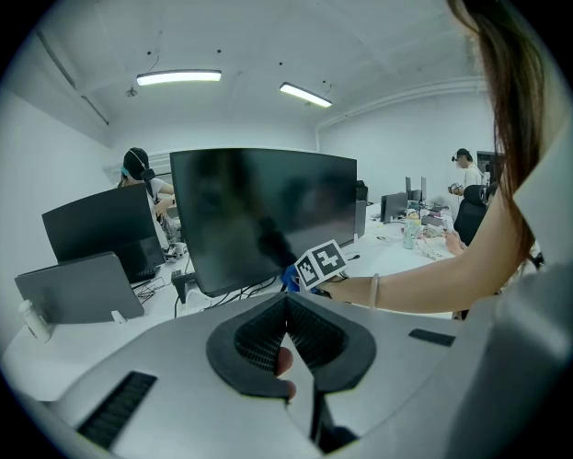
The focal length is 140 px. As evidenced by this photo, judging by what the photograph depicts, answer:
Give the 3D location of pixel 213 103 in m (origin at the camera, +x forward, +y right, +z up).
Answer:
(2.127, -1.558, 2.703)

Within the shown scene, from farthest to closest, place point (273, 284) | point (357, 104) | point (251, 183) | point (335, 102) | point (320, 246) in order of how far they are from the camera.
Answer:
point (335, 102)
point (357, 104)
point (273, 284)
point (251, 183)
point (320, 246)

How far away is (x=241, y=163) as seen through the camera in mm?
287

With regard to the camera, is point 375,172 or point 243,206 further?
point 375,172

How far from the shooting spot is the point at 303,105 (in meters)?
2.704

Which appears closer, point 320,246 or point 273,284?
point 320,246

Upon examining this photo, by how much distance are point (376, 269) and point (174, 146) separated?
3.533 m

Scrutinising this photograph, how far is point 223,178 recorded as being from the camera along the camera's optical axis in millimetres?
276

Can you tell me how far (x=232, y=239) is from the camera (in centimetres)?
32.1

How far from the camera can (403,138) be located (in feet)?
6.573

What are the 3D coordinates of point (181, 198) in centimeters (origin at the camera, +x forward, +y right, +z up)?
(24.2, -21.6, 6.4)

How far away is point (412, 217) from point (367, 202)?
9.282 ft

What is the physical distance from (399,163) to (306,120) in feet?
8.878

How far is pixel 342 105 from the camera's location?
2.557m

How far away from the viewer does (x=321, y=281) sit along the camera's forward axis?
0.773ft

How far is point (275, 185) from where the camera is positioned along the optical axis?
34.4 cm

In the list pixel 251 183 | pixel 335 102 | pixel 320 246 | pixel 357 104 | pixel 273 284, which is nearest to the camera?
pixel 320 246

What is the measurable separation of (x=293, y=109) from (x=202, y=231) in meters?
4.058

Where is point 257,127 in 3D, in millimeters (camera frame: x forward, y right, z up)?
(2771, -688, 2400)

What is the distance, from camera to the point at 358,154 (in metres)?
2.869

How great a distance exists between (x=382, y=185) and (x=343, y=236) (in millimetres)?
3026

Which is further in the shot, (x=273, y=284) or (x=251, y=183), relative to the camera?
(x=273, y=284)

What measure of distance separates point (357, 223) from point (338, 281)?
625mm
